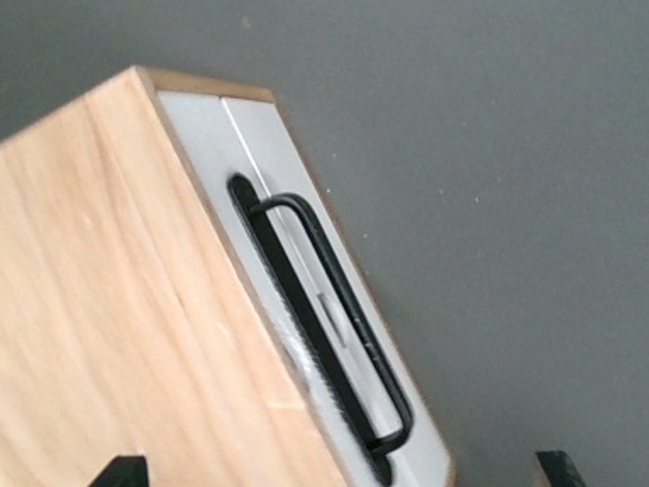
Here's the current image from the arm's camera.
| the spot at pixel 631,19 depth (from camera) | 46.1 centimetres |
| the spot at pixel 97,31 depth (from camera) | 56.9 centimetres |
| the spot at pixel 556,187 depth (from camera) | 49.2 centimetres |
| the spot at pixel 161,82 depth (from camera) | 35.6 centimetres |
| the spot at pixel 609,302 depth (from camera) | 49.5 centimetres |
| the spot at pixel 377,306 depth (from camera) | 54.4 centimetres |
